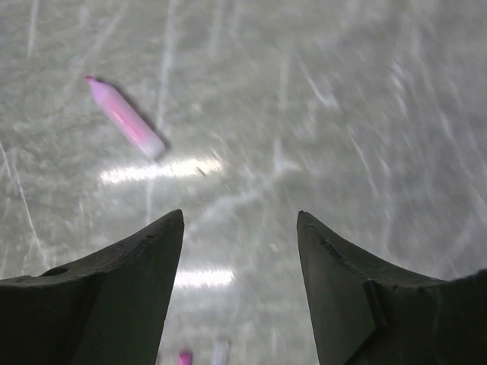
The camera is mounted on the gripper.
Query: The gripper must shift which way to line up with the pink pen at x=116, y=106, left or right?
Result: Left, judging by the image.
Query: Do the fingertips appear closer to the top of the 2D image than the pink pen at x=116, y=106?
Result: Nope.
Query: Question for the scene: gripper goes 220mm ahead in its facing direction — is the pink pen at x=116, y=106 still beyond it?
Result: Nope
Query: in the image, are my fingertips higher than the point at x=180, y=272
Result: Yep.
